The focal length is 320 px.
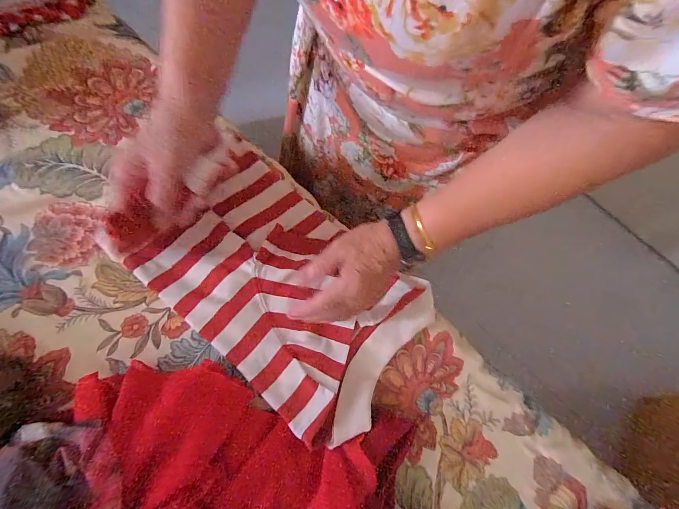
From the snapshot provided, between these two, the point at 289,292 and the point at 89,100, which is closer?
the point at 289,292

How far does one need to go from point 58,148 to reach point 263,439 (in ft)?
1.520

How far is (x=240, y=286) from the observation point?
405 millimetres

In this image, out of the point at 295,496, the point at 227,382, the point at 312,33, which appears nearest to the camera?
the point at 295,496

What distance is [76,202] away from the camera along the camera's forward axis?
0.409 metres

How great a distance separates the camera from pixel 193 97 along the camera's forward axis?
1.056 ft

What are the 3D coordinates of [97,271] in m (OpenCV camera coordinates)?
(-0.297, 0.021, 0.390)

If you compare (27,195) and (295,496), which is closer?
(295,496)

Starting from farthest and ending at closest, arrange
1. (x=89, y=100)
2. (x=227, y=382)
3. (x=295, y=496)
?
(x=89, y=100)
(x=227, y=382)
(x=295, y=496)

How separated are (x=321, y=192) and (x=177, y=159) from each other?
359 millimetres

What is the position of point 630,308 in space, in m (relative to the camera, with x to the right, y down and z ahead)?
(0.804, 0.148, 0.879)

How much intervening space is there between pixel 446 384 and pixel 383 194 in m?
0.320

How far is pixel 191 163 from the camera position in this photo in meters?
0.332

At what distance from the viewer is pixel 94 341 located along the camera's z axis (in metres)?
0.363

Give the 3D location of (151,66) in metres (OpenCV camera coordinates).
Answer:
(-0.295, -0.296, 0.499)

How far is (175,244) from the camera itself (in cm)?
41.4

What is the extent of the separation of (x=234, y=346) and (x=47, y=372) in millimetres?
191

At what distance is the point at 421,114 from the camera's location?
32.6 cm

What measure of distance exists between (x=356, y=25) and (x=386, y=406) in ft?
1.275

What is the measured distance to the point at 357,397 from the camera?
0.376 m

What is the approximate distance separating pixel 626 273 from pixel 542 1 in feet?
3.437

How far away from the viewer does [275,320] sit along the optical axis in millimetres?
401
